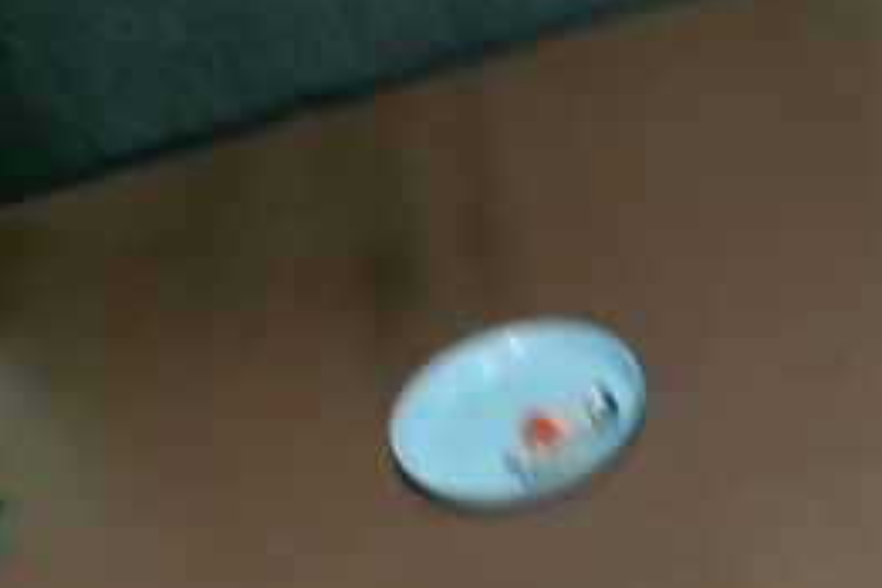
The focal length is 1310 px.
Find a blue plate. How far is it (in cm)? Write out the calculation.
Location: (522, 407)
Edge pixels: (398, 454), (642, 373)
Span in the image = sqrt((642 - 398)**2 + (454 - 373)**2) = 257 px
Real span ~ 18.3 cm
Distance from the camera = focal length * real span / span in the image = 1310 * 18.3 / 257 = 93.3 cm
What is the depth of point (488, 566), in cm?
85.3
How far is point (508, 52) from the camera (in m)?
1.455
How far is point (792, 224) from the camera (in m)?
1.044
